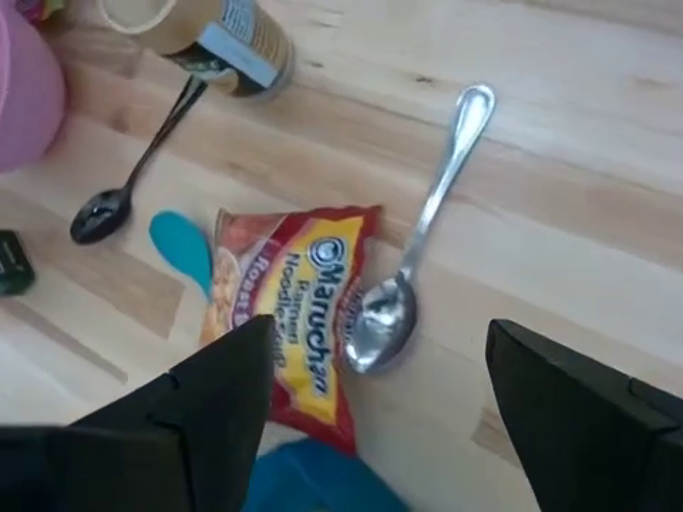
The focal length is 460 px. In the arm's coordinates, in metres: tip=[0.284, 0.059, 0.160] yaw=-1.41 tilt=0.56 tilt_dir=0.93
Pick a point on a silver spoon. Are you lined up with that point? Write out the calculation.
Silver spoon: at (383, 324)
Spot straight below the gripper: (479, 300)
Error right in the picture ≈ -0.052 m
Error up in the picture ≈ -0.015 m
Picture right, in the arm's axes = (cos(yaw), sin(yaw)) = (cos(-1.41), sin(-1.41)) = (0.160, -0.987)
Picture up, in the arm's axes = (-sin(yaw), cos(yaw)) = (0.987, 0.160)
Move = error right * picture right + error up * picture up = -0.052 * (0.160, -0.987) + (-0.015) * (0.987, 0.160) = (-0.023, 0.049) m
Goal = tip + move = (0.284, 0.059) + (-0.023, 0.049) = (0.261, 0.108) m
Distance to move = sqrt((-0.023)^2 + 0.049^2) = 0.054 m
Lined up (within 0.02 m)? 0.054 >= 0.02, so no
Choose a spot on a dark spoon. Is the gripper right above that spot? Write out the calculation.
Dark spoon: at (130, 179)
Spot straight below the gripper: (479, 300)
Error right in the picture ≈ -0.268 m
Error up in the picture ≈ 0.089 m
Picture right, in the arm's axes = (cos(yaw), sin(yaw)) = (cos(-1.41), sin(-1.41)) = (0.160, -0.987)
Picture up, in the arm's axes = (-sin(yaw), cos(yaw)) = (0.987, 0.160)
Move = error right * picture right + error up * picture up = -0.268 * (0.160, -0.987) + 0.089 * (0.987, 0.160) = (0.045, 0.279) m
Goal = tip + move = (0.284, 0.059) + (0.045, 0.279) = (0.329, 0.338) m
Distance to move = sqrt(0.045^2 + 0.279^2) = 0.283 m
Lined up (within 0.02 m)? 0.283 >= 0.02, so no
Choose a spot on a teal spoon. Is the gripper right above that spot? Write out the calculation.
Teal spoon: at (181, 245)
Spot straight below the gripper: (479, 300)
Error right in the picture ≈ -0.208 m
Error up in the picture ≈ 0.035 m
Picture right, in the arm's axes = (cos(yaw), sin(yaw)) = (cos(-1.41), sin(-1.41)) = (0.160, -0.987)
Picture up, in the arm's axes = (-sin(yaw), cos(yaw)) = (0.987, 0.160)
Move = error right * picture right + error up * picture up = -0.208 * (0.160, -0.987) + 0.035 * (0.987, 0.160) = (0.001, 0.211) m
Goal = tip + move = (0.284, 0.059) + (0.001, 0.211) = (0.285, 0.270) m
Distance to move = sqrt(0.001^2 + 0.211^2) = 0.211 m
Lined up (within 0.02 m)? 0.211 >= 0.02, so no
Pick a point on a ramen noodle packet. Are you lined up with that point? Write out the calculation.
Ramen noodle packet: at (288, 326)
Spot straight below the gripper: (479, 300)
Error right in the picture ≈ -0.097 m
Error up in the picture ≈ -0.015 m
Picture right, in the arm's axes = (cos(yaw), sin(yaw)) = (cos(-1.41), sin(-1.41)) = (0.160, -0.987)
Picture up, in the arm's axes = (-sin(yaw), cos(yaw)) = (0.987, 0.160)
Move = error right * picture right + error up * picture up = -0.097 * (0.160, -0.987) + (-0.015) * (0.987, 0.160) = (-0.030, 0.093) m
Goal = tip + move = (0.284, 0.059) + (-0.030, 0.093) = (0.254, 0.152) m
Distance to move = sqrt((-0.030)^2 + 0.093^2) = 0.098 m
Lined up (within 0.02 m)? 0.098 >= 0.02, so no
